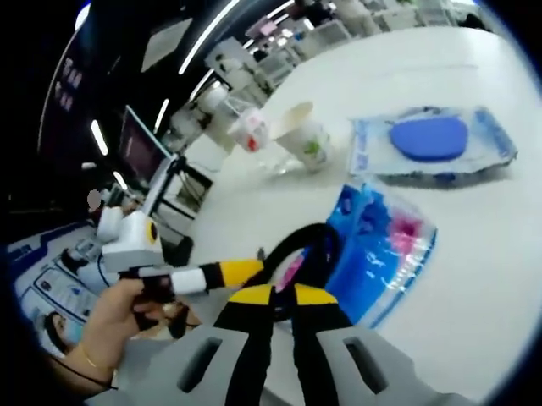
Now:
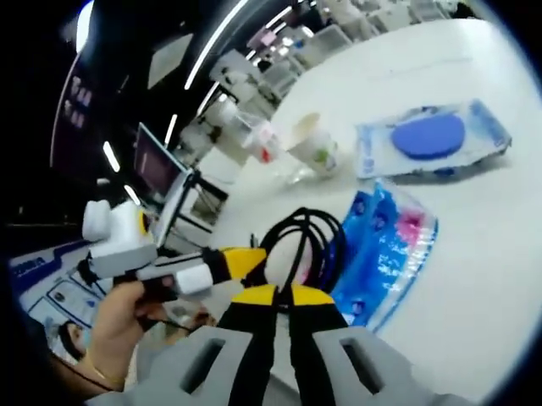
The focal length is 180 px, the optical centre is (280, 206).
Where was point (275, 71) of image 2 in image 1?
[271, 61]
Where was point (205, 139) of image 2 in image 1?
[195, 125]
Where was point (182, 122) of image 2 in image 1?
[173, 107]
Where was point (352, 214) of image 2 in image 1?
[340, 211]
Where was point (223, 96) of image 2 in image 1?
[217, 83]
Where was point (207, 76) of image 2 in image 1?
[202, 62]
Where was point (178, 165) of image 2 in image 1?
[163, 150]
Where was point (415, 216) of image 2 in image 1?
[412, 222]
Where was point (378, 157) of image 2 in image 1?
[373, 154]
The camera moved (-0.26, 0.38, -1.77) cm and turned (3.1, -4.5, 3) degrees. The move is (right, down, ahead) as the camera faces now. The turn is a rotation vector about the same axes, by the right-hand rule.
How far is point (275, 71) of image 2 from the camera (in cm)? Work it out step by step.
In image 1: (271, 61)
Lens distortion: too large to triangulate
Depth by eye ≈ 221.8 cm
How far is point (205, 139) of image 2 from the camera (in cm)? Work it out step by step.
In image 1: (195, 125)
Lens distortion: too large to triangulate
Depth by eye ≈ 445.0 cm
